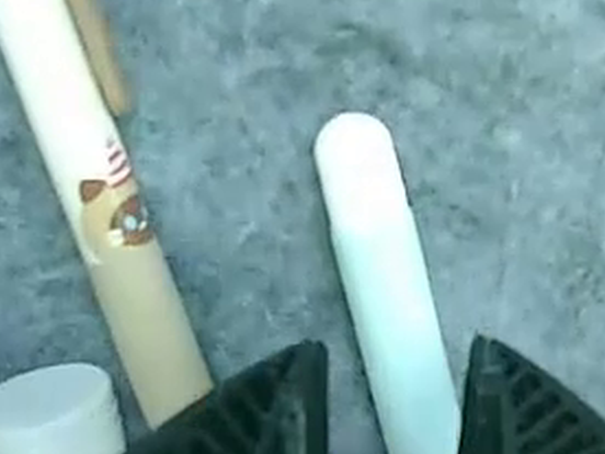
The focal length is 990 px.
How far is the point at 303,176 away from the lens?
5.73 inches

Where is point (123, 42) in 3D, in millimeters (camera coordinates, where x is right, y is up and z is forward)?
(-25, 26, 143)

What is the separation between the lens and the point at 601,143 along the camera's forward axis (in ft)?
0.456

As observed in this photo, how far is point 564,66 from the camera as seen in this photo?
13.7 cm

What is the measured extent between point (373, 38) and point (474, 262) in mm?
37

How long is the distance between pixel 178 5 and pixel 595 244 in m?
0.070

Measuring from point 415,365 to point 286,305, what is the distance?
0.022m

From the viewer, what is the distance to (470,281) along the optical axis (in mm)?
147

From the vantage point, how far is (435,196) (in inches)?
5.67

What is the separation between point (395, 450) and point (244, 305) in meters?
0.032

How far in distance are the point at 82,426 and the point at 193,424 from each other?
39mm

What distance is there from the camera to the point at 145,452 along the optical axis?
10.8 centimetres

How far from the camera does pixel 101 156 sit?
140mm

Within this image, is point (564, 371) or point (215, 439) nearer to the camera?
point (215, 439)

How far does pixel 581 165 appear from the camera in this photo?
5.53 inches

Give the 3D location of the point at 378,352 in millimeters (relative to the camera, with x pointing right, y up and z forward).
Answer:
(11, -18, 145)

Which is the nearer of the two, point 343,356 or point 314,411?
point 314,411

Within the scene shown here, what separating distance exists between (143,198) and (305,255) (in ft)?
0.083

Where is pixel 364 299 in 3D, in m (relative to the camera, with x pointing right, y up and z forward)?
(0.009, -0.010, 0.142)

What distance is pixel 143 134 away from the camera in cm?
14.7

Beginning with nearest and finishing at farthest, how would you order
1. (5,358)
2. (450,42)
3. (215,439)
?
(215,439), (450,42), (5,358)

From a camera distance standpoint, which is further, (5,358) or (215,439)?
(5,358)

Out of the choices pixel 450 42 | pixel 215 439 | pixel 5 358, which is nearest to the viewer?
pixel 215 439
